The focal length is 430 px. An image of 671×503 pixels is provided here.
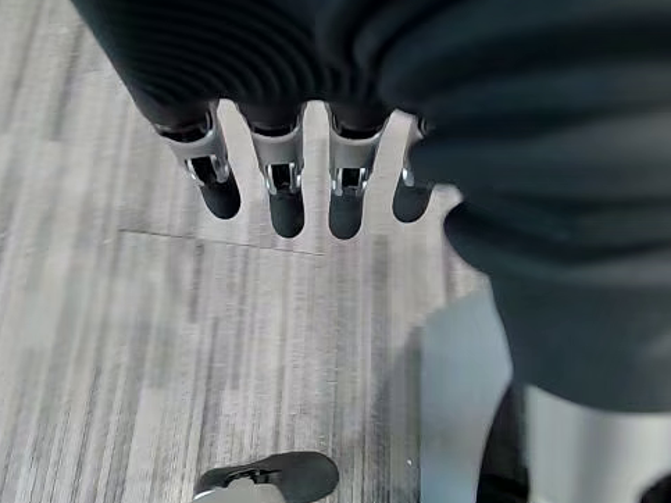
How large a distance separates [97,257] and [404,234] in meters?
0.429

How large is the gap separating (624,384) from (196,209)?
59.9 cm

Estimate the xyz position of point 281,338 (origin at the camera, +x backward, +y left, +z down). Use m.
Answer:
(-0.578, 0.074, 0.119)

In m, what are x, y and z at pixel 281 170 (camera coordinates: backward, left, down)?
(-0.172, 0.021, -0.031)

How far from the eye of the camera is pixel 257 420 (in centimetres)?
54.1

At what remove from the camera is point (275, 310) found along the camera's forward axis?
0.588 m

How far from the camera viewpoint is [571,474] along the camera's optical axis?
0.079 meters

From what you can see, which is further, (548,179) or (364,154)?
(364,154)

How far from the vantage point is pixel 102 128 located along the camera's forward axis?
62.0 cm

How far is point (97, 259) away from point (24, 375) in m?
0.166

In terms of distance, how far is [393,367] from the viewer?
0.598 meters

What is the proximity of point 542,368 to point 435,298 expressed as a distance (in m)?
0.581

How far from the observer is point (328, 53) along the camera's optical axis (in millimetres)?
69

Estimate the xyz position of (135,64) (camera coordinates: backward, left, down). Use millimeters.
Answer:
(-85, 38, -35)

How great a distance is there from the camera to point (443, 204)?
68.7cm

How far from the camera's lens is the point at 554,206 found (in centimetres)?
5.9

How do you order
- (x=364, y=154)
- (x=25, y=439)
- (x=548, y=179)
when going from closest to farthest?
(x=548, y=179), (x=364, y=154), (x=25, y=439)

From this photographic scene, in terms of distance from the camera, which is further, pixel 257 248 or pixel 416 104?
pixel 257 248

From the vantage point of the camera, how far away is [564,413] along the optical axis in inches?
2.91

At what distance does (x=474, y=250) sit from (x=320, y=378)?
0.533m

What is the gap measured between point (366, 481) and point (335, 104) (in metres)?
0.554

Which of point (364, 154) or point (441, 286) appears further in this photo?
point (441, 286)

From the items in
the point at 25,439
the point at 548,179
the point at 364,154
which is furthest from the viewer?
the point at 25,439
